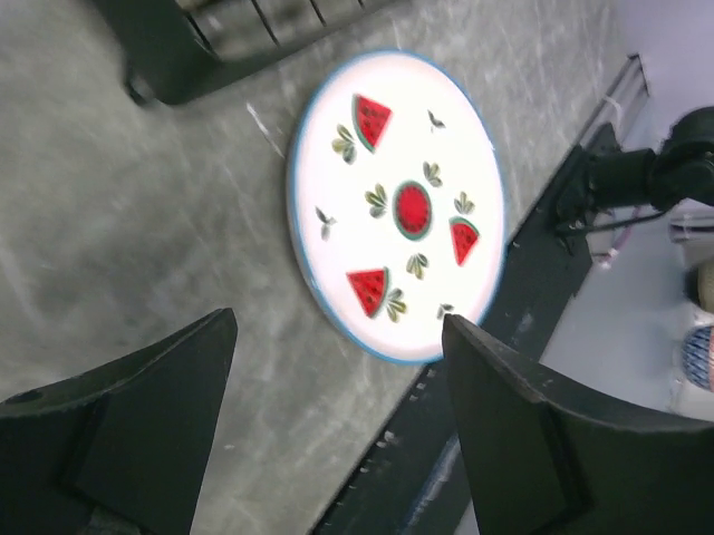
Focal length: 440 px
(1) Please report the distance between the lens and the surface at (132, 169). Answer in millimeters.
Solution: About 196 millimeters.
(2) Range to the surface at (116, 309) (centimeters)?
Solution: About 19.2 centimeters.
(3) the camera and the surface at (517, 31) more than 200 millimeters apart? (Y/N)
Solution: Y.
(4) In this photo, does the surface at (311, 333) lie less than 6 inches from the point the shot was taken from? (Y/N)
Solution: N.
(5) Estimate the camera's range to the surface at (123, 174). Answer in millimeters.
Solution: About 194 millimeters.
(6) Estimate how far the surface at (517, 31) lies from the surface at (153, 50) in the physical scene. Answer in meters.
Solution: About 0.378 meters.
